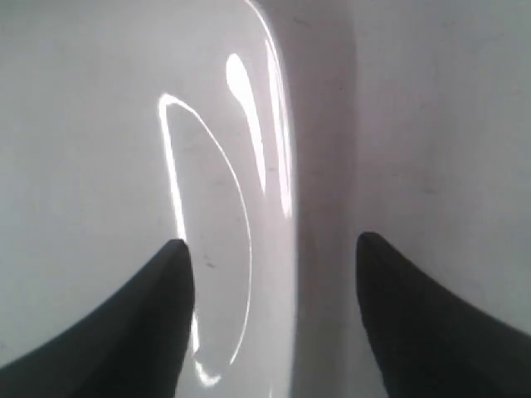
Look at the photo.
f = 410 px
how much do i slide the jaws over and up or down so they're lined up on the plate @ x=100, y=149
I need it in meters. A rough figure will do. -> 0.08 m to the left, then 0.02 m up
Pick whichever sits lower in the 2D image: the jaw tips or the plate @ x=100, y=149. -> the jaw tips
